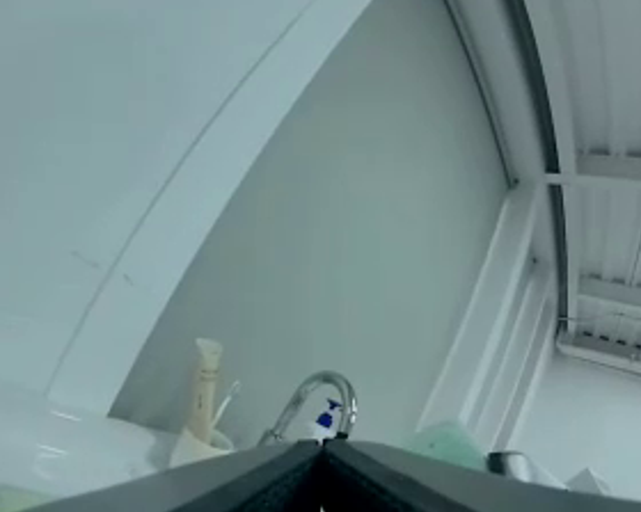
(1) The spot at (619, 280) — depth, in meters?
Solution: 2.532m
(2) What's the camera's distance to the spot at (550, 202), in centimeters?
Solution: 214.9cm
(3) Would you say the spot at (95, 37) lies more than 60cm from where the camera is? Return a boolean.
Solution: False
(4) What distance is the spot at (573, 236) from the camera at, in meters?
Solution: 2.236m
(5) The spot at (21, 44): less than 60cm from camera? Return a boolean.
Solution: True
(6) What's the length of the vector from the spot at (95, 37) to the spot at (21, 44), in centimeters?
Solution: 9.1cm
